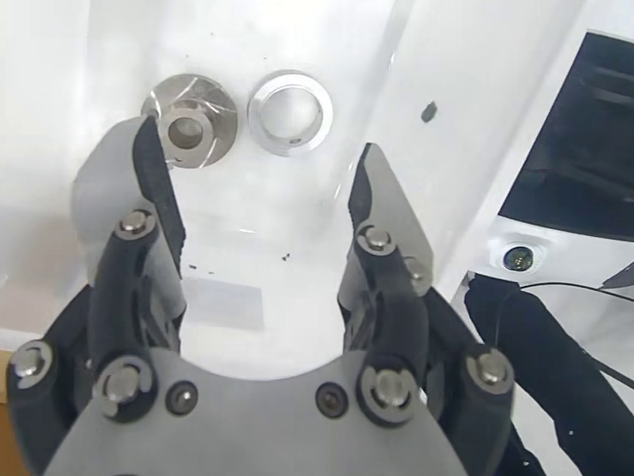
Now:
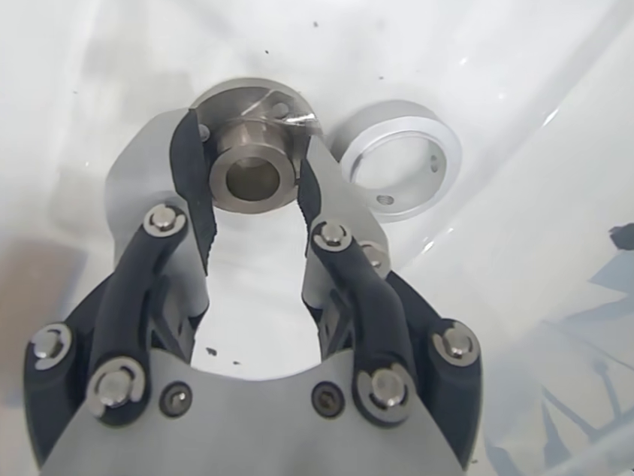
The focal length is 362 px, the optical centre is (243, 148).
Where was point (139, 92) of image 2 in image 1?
[115, 96]
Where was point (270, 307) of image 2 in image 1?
[240, 245]
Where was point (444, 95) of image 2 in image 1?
[310, 61]
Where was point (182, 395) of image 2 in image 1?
on the gripper
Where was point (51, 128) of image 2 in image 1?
[66, 130]
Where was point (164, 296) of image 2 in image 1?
on the gripper
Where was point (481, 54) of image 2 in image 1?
[324, 29]
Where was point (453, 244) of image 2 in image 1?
hidden
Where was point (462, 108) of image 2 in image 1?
[327, 67]
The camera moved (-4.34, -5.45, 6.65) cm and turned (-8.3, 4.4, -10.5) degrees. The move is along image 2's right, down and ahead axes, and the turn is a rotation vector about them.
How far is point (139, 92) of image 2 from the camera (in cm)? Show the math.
In image 1: (115, 96)
Lens distortion: small
With the camera's turn undone = (115, 96) rotated by (8.3, -4.4, 10.5) degrees = (95, 12)
Disparity in y = 12 - 92 = -80 px
Pixels from centre = 12 - 148 = -136 px
Depth = (focal length * move down - pixels from centre * move ahead) / disparity = (362 * (-5.45) - (-136) * 6.65) / (-80) = (-1972.9 - (-904.4)) / (-80) = -1068.5 / (-80) = 13.4 cm
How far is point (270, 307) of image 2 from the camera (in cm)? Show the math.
In image 1: (240, 245)
Lens distortion: small
With the camera's turn undone = (240, 245) rotated by (8.3, -4.4, 10.5) degrees = (200, 187)
Disparity in y = 187 - 307 = -120 px
Pixels from centre = 187 - 148 = 39 px
Depth = (focal length * move down - pixels from centre * move ahead) / disparity = (362 * (-5.45) - 39 * 6.65) / (-120) = (-1972.9 - 259.35) / (-120) = -2232.25 / (-120) = 18.6 cm
